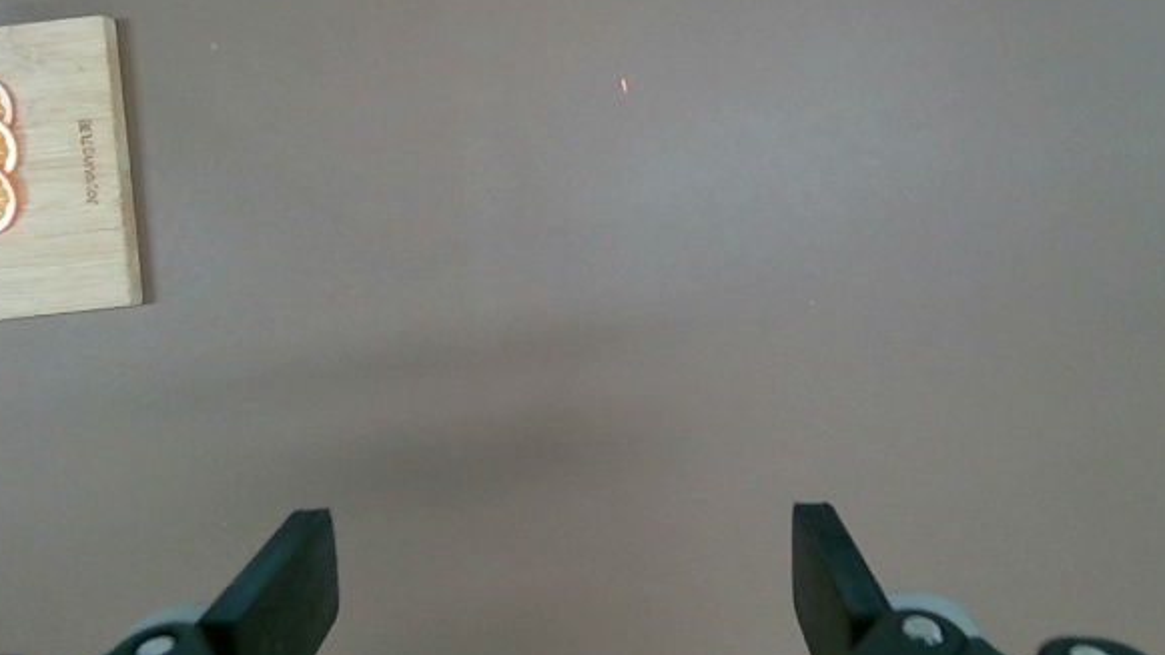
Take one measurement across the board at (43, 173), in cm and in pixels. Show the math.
Physical size: about 23.6 cm
Opposite edges: (29, 24), (57, 313)
Apparent size = sqrt((57 - 29)^2 + (313 - 24)^2) = 290 px
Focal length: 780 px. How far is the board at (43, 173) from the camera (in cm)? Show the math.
Distance from the camera = focal length * physical size / apparent size = 780 * 23.6 / 290 = 63.5 cm
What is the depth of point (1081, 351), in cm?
61.6
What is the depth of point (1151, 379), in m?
0.614
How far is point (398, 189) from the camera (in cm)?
63.4
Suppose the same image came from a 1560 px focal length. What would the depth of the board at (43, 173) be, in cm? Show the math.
Distance from the camera = focal length * physical size / apparent size = 1560 * 23.6 / 290 = 127.0 cm
